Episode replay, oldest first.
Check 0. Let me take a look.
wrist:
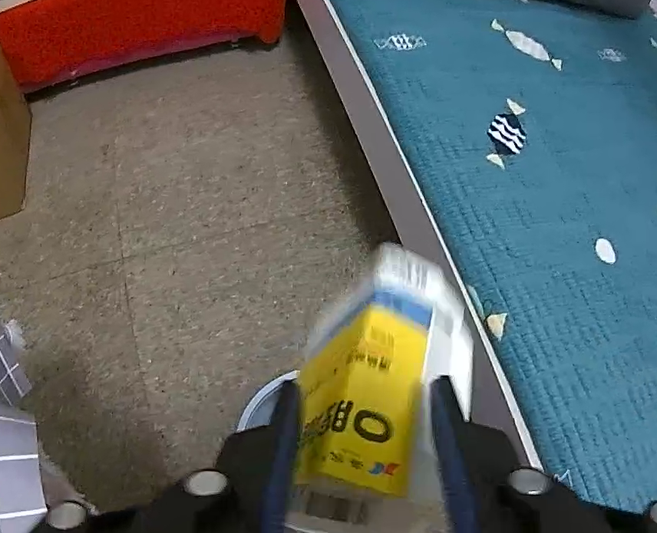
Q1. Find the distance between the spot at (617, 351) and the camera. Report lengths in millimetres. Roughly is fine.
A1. 558 millimetres

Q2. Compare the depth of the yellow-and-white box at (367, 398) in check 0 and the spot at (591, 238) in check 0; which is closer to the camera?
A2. The yellow-and-white box at (367, 398) in check 0

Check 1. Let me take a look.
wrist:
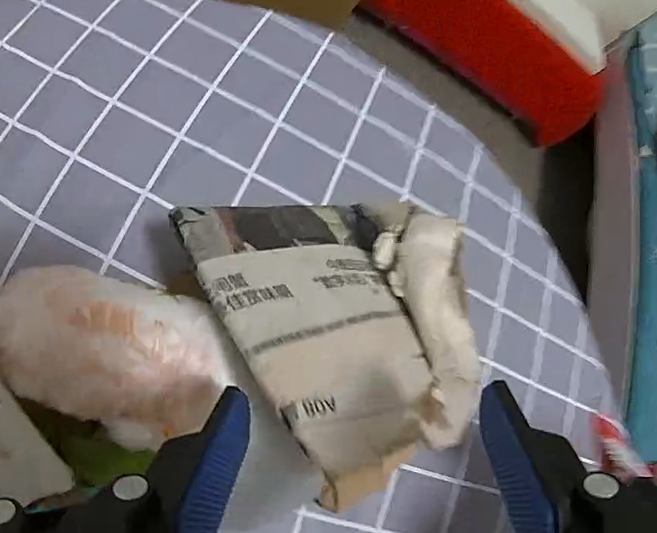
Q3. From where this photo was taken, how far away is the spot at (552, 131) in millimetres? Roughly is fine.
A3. 1329 millimetres

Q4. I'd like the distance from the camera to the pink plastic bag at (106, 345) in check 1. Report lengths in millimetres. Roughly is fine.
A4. 123 millimetres

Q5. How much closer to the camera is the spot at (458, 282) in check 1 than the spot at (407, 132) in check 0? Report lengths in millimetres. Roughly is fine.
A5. 488 millimetres

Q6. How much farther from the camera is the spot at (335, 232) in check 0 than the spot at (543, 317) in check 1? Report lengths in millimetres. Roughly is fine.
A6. 809 millimetres

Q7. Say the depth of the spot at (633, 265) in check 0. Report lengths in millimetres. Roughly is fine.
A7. 626 millimetres

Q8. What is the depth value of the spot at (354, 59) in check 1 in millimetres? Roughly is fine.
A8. 262 millimetres

